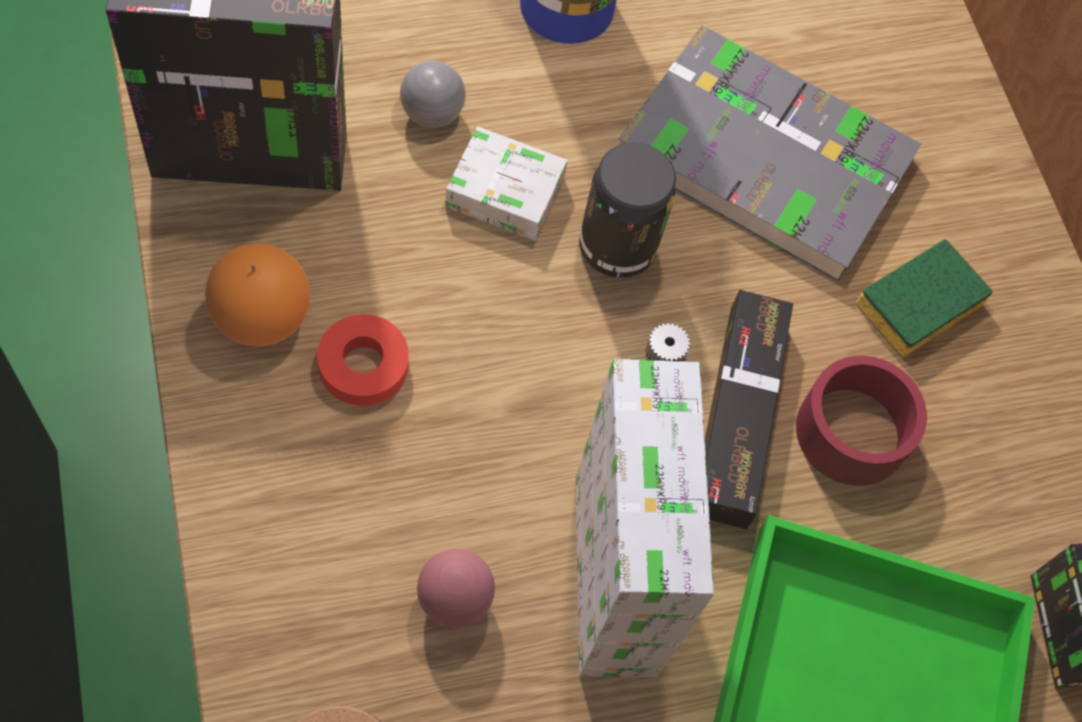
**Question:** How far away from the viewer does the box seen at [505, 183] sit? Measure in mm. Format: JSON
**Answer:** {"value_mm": 1188}

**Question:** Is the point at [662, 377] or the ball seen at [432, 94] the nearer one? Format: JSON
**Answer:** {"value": "point at [662, 377]"}

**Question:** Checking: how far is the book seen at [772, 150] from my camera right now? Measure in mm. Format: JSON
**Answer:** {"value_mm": 1233}

